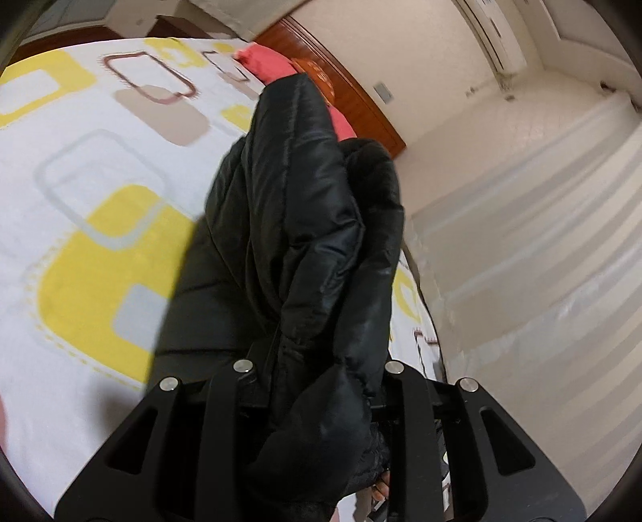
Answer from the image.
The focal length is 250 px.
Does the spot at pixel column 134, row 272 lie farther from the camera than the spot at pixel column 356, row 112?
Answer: no
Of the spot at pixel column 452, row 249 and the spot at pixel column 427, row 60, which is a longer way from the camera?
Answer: the spot at pixel column 427, row 60
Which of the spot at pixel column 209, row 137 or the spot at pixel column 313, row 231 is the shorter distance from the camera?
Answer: the spot at pixel column 313, row 231
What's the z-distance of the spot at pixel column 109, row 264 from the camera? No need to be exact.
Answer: around 17 centimetres
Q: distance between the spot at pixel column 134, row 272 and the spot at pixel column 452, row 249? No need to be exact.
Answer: around 106 centimetres
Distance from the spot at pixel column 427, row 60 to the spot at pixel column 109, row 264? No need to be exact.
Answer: around 202 centimetres
